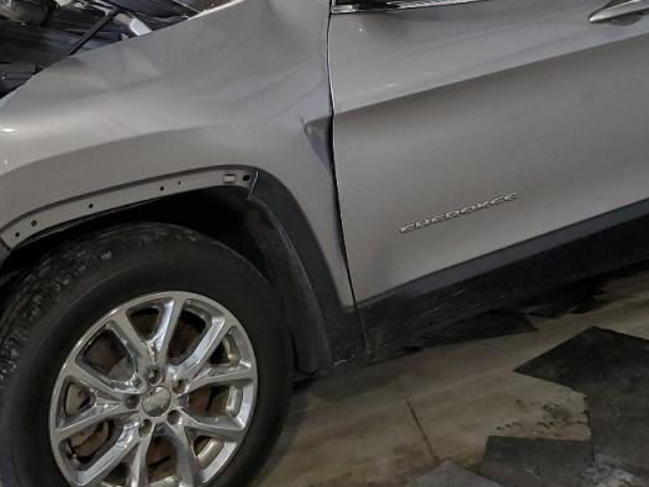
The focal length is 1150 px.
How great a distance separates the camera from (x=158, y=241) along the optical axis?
8.10ft

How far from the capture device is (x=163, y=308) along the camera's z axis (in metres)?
2.49

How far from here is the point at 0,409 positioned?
2.34 metres

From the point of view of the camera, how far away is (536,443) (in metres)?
2.99

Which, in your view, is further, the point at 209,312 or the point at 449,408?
the point at 449,408

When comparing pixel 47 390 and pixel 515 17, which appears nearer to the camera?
pixel 47 390

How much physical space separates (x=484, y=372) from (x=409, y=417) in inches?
13.3

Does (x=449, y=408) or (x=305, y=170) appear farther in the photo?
(x=449, y=408)

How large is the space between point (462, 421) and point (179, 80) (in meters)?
1.27

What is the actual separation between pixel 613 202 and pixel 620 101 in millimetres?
277

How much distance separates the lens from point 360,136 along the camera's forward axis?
2635 mm

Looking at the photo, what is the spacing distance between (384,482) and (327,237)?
65 centimetres

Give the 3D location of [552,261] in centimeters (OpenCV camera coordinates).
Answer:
(60, 5, 302)

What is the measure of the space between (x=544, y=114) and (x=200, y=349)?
104 cm

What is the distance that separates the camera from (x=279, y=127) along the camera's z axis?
253 centimetres

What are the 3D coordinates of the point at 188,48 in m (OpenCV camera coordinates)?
(-0.30, -0.42, 2.48)

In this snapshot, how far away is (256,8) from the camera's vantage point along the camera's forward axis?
2580mm

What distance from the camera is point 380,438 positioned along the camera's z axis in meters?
3.10

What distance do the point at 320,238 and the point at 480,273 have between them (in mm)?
481

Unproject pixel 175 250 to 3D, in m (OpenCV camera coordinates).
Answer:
(-0.32, 0.01, 2.47)

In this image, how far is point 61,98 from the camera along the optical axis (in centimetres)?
233
